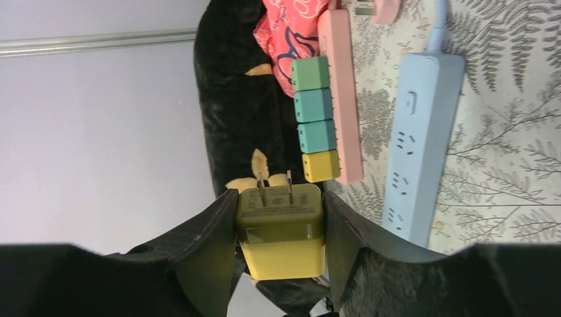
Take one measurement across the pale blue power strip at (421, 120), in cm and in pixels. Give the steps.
Actual span ≈ 4.7 cm
Edges: (394, 115), (452, 126)
Apparent span = sqrt((452 - 394)^2 + (126 - 115)^2) = 59 px
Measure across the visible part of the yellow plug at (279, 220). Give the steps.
Actual span ≈ 4.8 cm
Edges: (277, 186), (283, 278)
Apparent span = sqrt((283 - 277)^2 + (278 - 186)^2) = 92 px
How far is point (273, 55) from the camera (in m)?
0.562
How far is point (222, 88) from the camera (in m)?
0.575
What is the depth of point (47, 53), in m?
0.730
